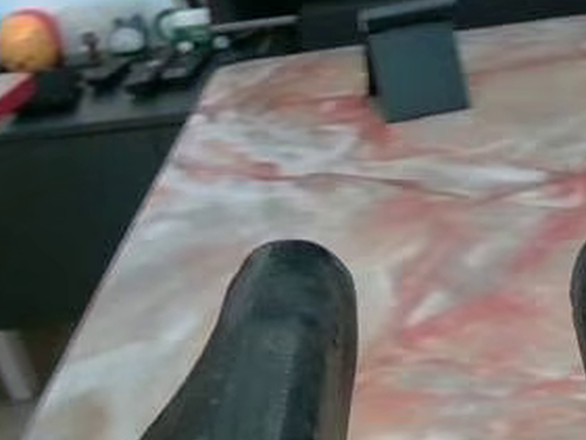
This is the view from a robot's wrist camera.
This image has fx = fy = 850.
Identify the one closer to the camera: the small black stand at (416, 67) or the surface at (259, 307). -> The surface at (259, 307) is closest.
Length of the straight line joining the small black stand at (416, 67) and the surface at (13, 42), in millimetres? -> 1111 mm or so.
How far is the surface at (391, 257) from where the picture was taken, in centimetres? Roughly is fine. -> About 43 cm from the camera.
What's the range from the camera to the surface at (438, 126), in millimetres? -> 588 mm, roughly.
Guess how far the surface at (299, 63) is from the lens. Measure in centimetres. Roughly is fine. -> About 81 cm.
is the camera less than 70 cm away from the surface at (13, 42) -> No
